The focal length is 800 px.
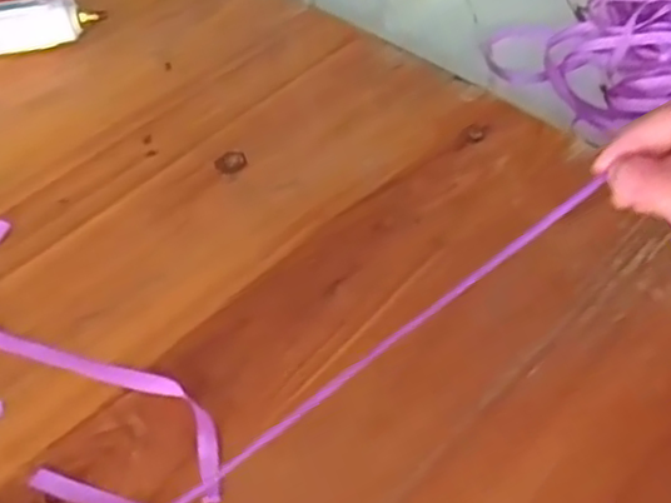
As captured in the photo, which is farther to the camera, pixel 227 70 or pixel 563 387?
pixel 227 70

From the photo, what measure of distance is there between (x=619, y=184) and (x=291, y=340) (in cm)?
21.0

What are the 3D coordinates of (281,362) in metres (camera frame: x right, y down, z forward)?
(-0.030, 0.062, 0.459)

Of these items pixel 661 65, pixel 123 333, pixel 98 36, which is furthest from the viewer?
pixel 98 36

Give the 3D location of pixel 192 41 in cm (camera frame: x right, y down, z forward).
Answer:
(-12.3, -18.0, 67.9)

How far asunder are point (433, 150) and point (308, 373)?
19.1cm

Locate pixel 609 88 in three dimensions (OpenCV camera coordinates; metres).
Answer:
(0.228, -0.136, 0.641)

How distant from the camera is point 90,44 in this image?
70.4 cm

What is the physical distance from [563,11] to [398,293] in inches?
15.71

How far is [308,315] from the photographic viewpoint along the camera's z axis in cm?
47.8

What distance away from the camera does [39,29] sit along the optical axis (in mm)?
669

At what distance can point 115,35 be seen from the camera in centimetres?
70.4

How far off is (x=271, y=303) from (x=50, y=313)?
0.442 ft

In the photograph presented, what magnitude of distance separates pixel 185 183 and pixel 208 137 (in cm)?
4.6

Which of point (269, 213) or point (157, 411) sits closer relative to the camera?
point (157, 411)

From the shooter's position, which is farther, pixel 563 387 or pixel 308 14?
pixel 308 14

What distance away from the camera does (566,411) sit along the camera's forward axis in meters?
0.428

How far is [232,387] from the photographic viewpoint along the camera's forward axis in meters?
0.454

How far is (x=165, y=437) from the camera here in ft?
1.444

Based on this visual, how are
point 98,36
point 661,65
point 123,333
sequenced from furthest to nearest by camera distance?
point 98,36, point 661,65, point 123,333

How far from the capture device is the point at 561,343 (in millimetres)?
447

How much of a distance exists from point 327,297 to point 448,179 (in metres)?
0.121

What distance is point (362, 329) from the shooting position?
1.503ft
